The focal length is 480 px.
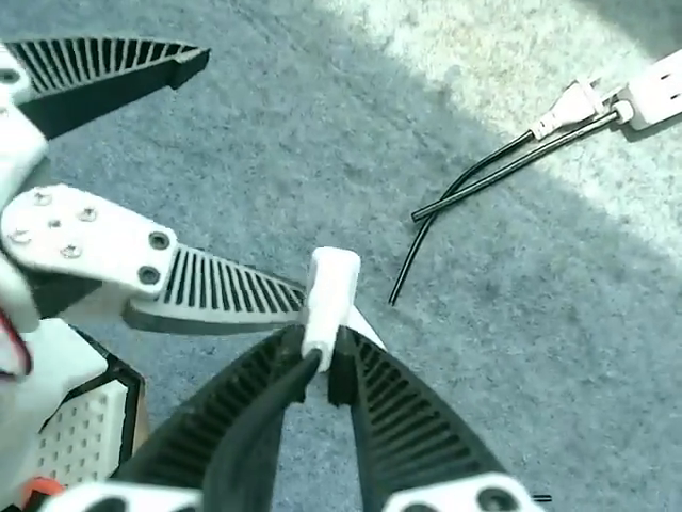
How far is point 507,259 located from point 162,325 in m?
0.20

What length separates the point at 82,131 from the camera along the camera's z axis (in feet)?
0.92

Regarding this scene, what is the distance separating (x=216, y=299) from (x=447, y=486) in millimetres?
91

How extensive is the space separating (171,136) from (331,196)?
10.0cm

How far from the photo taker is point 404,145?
0.28 metres

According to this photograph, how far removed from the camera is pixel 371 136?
0.28 meters

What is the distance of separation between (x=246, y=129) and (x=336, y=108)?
0.05 m

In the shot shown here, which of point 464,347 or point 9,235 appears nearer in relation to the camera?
point 9,235

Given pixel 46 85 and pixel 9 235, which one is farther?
pixel 46 85

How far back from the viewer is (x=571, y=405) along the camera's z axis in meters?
0.28

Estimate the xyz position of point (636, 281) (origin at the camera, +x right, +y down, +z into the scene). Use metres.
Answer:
(0.162, 0.014, 0.276)

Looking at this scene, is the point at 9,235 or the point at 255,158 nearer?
the point at 9,235

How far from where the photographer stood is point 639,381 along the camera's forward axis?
277 millimetres

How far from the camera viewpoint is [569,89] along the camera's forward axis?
10.61 inches

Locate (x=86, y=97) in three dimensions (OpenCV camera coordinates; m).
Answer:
(-0.078, -0.047, 0.141)

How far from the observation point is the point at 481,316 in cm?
27.8

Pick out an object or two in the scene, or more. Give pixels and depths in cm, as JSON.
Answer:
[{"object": "white two-prong plug", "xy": [330, 286], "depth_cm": 14.5}]

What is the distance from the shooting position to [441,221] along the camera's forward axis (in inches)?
10.95
